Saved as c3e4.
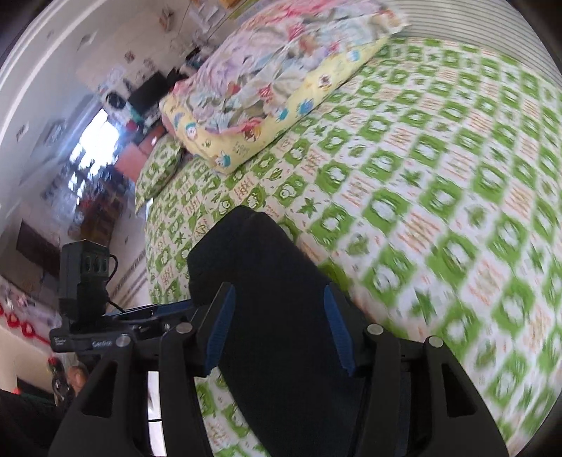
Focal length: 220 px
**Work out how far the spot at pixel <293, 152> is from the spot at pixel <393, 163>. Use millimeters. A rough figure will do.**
approximately 155 mm

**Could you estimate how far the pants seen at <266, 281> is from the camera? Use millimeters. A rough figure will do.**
approximately 197 mm

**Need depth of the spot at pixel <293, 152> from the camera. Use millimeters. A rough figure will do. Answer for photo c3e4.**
approximately 319 mm

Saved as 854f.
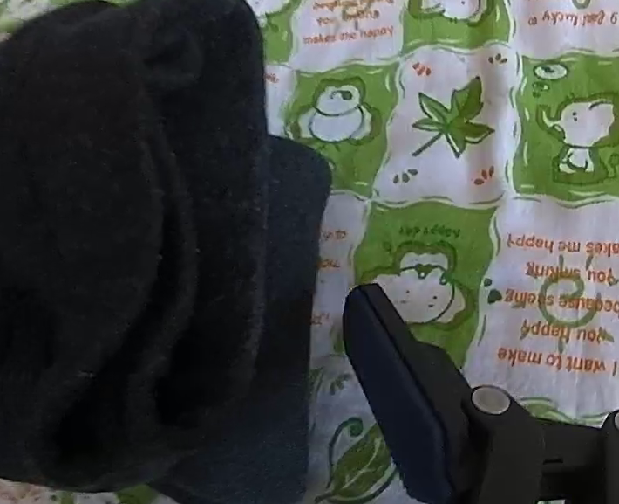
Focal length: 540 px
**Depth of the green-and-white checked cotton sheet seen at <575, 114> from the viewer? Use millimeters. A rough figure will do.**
approximately 140 mm

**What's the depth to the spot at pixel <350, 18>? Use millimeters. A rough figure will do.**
approximately 185 mm

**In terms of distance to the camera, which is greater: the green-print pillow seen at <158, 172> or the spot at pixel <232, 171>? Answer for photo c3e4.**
the green-print pillow seen at <158, 172>

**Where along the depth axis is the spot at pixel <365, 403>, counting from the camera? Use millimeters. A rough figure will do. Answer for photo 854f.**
approximately 141 mm

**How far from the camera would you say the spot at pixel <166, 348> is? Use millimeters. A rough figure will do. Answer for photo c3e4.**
approximately 61 mm

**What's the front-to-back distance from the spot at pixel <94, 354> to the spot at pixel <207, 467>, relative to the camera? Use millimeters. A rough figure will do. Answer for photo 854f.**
approximately 28 mm

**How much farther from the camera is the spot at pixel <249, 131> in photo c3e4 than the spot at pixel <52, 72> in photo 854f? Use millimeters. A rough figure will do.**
223 mm

